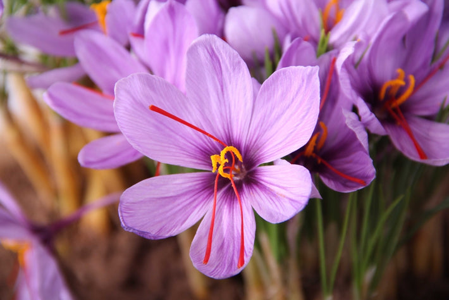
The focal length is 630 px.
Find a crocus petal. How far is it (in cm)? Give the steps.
Position in the image: (220, 88)
Edges: (203, 35), (234, 145)
Size in the image = √((234 - 203)² + (145 - 35)²) = 114 px
Real size ≈ 2.7 cm
Distance = focal length · real size / size in the image = 630 · 2.7 / 114 = 14.9 cm
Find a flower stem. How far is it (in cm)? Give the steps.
Position in the image: (321, 248)
Edges: (317, 199), (325, 296)
Size in the image = √((325 - 317)² + (296 - 199)²) = 97 px
Real size ≈ 2.6 cm
Distance = focal length · real size / size in the image = 630 · 2.6 / 97 = 16.9 cm
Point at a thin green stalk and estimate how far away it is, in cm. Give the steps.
Position in the image: (341, 240)
Edges: (330, 291), (353, 192)
Size in the image = √((353 - 330)² + (291 - 192)²) = 102 px
Real size ≈ 2.8 cm
Distance = focal length · real size / size in the image = 630 · 2.8 / 102 = 17.3 cm
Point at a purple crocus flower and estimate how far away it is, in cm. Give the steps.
Position in the image: (220, 150)
Edges: (195, 266), (243, 61)
Size in the image = √((243 - 195)² + (266 - 61)²) = 211 px
Real size ≈ 4.9 cm
Distance = focal length · real size / size in the image = 630 · 4.9 / 211 = 14.6 cm
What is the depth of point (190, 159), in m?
0.15
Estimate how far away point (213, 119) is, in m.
0.15
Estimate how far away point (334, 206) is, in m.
0.19
